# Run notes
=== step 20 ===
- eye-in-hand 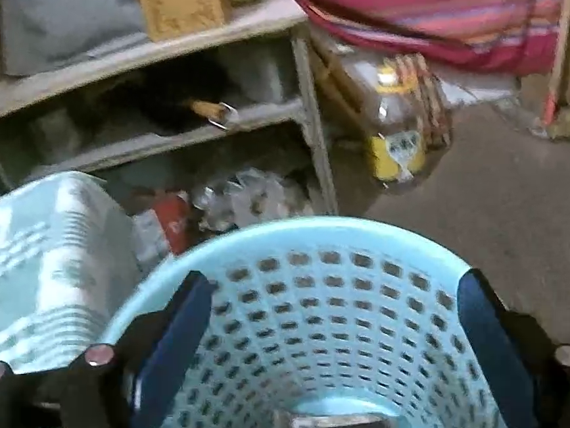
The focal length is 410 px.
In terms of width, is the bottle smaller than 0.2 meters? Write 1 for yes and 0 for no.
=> 1
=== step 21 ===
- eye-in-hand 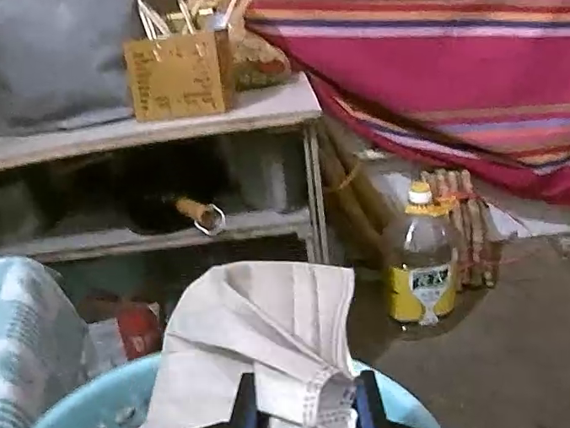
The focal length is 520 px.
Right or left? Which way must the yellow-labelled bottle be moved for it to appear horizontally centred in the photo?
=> left
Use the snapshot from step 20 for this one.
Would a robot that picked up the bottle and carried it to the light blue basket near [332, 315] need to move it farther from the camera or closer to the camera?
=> closer
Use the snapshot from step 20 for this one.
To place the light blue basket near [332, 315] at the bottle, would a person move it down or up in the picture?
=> up
